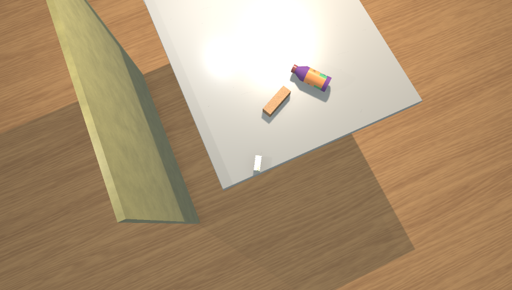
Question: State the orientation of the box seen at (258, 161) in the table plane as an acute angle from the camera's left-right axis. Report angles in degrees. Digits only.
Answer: 83

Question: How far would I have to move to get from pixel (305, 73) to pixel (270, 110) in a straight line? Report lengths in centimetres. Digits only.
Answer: 17.6

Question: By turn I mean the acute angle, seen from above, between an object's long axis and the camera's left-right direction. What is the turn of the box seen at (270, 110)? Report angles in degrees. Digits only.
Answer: 50

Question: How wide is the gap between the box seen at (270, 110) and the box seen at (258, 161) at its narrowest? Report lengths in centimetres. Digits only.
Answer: 14.7

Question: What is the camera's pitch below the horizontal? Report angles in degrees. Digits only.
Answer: 75

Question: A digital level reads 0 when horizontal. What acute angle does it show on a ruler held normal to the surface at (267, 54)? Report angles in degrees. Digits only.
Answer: 90

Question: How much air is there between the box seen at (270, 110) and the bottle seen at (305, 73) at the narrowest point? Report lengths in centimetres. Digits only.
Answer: 5.6

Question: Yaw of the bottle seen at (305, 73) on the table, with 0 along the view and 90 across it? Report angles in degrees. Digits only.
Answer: 61

